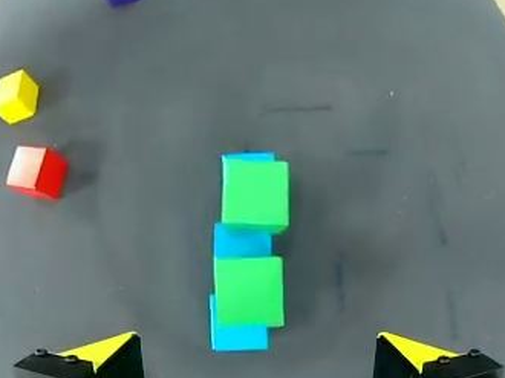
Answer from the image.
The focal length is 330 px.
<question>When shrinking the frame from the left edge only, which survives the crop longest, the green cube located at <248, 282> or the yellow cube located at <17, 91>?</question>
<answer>the green cube</answer>
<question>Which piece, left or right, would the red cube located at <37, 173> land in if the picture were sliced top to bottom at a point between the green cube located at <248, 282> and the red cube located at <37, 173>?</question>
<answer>left</answer>
